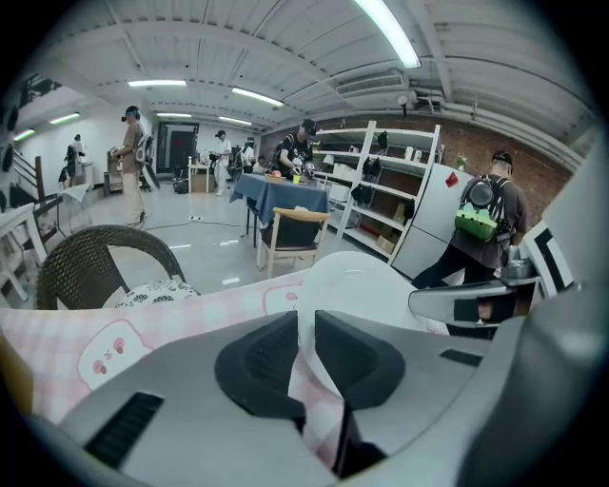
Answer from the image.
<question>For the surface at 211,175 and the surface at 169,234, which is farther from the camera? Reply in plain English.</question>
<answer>That would be the surface at 211,175.</answer>
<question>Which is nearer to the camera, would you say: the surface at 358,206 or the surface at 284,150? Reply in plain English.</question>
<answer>the surface at 284,150</answer>
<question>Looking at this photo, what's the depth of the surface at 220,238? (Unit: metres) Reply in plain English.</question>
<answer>1.69 m or so.</answer>
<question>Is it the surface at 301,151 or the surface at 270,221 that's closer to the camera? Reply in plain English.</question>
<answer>Closer: the surface at 270,221</answer>
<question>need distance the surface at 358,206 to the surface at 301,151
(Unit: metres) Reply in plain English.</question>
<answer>Close to 1.33 m.</answer>
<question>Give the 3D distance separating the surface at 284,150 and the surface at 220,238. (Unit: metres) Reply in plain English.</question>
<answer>Approximately 1.35 m.</answer>
